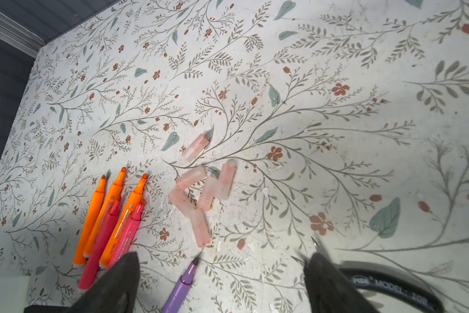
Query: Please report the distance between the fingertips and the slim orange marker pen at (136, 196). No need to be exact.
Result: Distance is 230 mm.
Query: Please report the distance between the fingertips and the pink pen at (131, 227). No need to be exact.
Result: Distance is 226 mm.
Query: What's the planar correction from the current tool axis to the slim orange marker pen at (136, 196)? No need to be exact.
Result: The gripper should go 121 mm left and 103 mm down.
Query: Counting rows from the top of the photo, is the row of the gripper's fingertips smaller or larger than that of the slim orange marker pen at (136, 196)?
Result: The row number is larger for the gripper's fingertips.
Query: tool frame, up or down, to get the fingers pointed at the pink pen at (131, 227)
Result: In gripper coordinates, pointing straight at the pink pen at (131, 227) requires the gripper to move down.
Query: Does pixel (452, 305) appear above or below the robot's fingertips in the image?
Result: Pixel (452, 305) appears below the robot's fingertips in the image.
